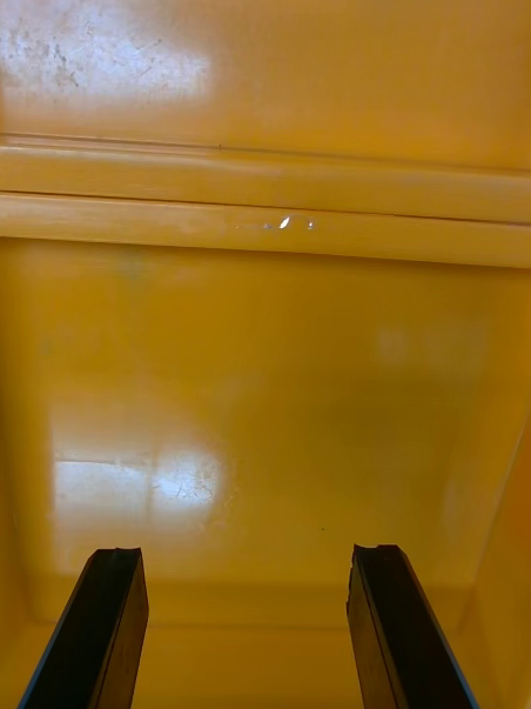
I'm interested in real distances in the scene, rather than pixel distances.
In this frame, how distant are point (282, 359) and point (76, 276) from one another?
114 millimetres

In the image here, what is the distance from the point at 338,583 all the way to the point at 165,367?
0.622ft

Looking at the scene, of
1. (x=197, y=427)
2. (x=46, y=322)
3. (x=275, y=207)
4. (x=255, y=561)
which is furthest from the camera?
(x=255, y=561)

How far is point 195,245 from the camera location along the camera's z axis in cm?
16.2

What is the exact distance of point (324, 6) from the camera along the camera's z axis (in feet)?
0.62

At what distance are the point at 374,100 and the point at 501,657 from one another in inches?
13.00

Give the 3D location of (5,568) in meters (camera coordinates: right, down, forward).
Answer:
(-0.161, 0.132, 0.280)

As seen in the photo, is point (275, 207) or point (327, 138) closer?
point (275, 207)

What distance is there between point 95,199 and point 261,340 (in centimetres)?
11.5

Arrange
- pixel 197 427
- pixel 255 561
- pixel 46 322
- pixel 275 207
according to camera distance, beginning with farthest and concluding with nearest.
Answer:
pixel 255 561 > pixel 197 427 > pixel 46 322 > pixel 275 207

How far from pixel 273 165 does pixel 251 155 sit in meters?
0.06

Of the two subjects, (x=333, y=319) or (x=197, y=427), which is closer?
(x=333, y=319)

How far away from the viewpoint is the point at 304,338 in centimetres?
24.5

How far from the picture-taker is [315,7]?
0.19 meters

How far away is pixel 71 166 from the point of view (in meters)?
0.15

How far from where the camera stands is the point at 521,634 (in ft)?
0.91

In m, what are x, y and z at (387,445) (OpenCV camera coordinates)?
(0.071, 0.053, 0.272)

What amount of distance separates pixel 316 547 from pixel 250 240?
21.6 cm

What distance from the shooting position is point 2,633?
289mm

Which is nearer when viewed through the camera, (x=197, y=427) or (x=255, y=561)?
(x=197, y=427)

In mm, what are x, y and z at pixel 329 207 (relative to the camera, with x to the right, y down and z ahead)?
(22, -51, 159)

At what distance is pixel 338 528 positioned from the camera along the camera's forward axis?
11.56 inches

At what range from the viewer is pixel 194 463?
27.1 centimetres
